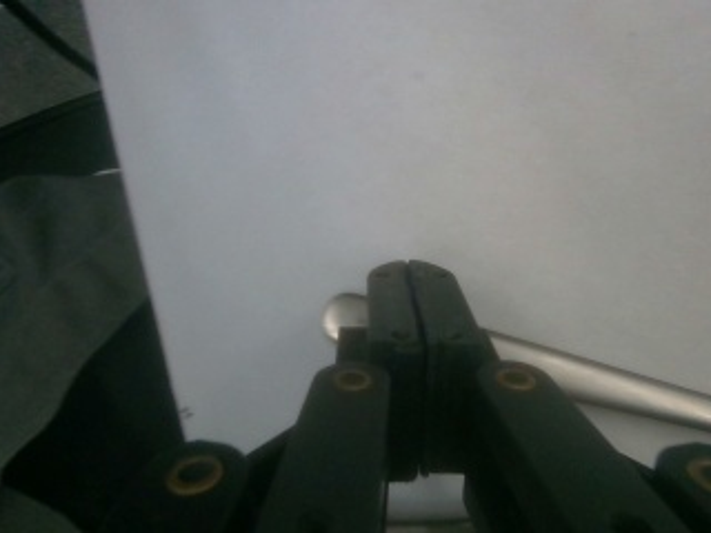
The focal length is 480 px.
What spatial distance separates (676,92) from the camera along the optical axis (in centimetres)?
11.9

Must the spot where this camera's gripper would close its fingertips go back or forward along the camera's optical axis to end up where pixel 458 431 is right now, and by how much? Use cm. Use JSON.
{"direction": "back", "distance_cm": 3.7}

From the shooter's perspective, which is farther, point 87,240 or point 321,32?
point 87,240

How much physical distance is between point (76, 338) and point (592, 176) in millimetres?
181

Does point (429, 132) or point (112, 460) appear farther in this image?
point (112, 460)

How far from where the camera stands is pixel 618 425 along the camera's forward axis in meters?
0.104

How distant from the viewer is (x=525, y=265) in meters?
0.116

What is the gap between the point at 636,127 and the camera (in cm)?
11.9

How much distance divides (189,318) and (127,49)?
0.297 ft

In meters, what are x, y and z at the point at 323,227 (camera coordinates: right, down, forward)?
(-0.008, -0.010, 0.127)

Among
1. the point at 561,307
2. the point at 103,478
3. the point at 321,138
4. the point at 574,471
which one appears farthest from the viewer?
the point at 103,478

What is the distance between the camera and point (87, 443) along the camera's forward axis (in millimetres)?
176

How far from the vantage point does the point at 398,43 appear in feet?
0.445

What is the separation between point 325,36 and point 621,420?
126 mm

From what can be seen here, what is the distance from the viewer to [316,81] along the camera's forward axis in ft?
0.451

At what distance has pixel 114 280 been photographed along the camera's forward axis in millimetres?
188

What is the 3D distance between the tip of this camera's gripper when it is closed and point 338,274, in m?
0.019

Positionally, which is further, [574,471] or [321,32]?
[321,32]

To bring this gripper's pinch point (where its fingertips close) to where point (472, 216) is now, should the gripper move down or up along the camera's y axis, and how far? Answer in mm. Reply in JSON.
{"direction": "up", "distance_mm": 19}

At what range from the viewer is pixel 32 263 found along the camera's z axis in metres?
0.191

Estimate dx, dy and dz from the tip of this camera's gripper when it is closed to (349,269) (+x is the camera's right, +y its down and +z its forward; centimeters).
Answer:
(-1.2, -0.6, 1.1)

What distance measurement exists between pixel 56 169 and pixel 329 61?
20.0cm

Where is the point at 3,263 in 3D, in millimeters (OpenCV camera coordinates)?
(-139, -1, 191)

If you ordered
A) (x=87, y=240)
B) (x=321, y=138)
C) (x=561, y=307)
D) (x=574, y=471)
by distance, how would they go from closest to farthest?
(x=574, y=471) < (x=561, y=307) < (x=321, y=138) < (x=87, y=240)

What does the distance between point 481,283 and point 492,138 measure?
3.8 cm

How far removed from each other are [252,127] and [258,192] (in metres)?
0.020

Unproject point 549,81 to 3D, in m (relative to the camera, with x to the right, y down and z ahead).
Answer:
(0.051, -0.049, 0.125)
